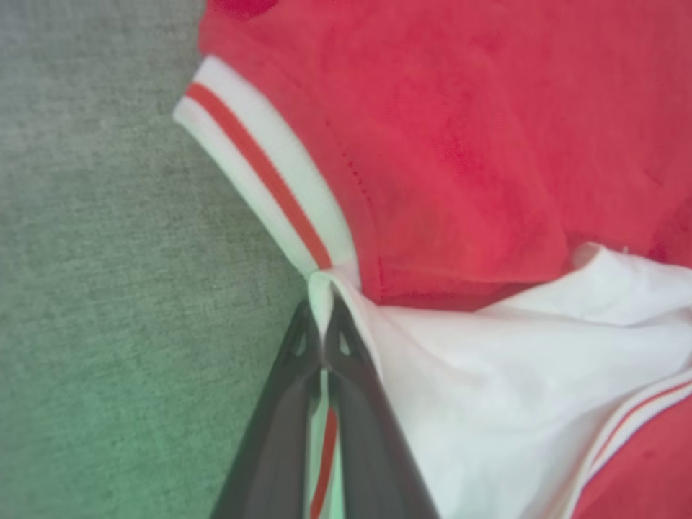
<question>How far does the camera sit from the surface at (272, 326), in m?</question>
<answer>Approximately 0.086 m.</answer>
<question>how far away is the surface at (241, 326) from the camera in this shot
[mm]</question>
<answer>Around 84 mm.</answer>
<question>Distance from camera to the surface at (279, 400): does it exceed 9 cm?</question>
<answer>no</answer>
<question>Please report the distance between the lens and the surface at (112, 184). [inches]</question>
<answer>Estimated at 2.8 in.</answer>
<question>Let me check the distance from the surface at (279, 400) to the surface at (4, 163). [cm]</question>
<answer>Somewhere around 7.3 cm.</answer>
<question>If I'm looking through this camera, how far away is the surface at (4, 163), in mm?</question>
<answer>The surface at (4, 163) sits about 66 mm away.</answer>
